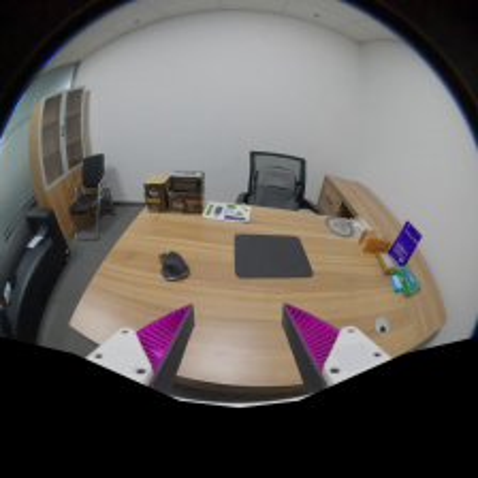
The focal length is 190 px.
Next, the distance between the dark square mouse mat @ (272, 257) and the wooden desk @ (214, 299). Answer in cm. About 24.7 centimetres.
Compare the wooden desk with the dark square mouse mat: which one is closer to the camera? The wooden desk.
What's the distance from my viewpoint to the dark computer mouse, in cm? About 52.0 centimetres.
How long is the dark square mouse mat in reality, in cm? About 25.1 centimetres.
